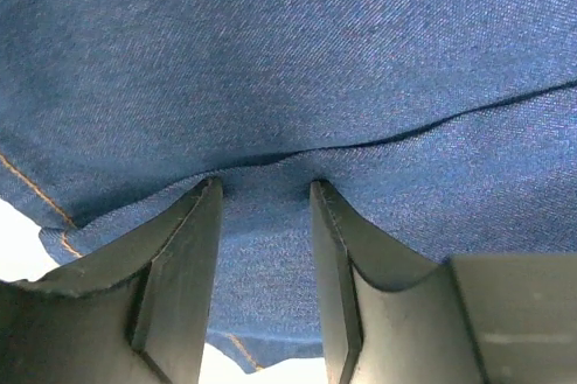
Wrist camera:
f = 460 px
What depth would a depth sensor at the camera report for the denim? Use cm. A rough figure will do.
Answer:
About 11 cm.
For alignment with the denim, would you move the gripper left or right?
Answer:
My answer: right.
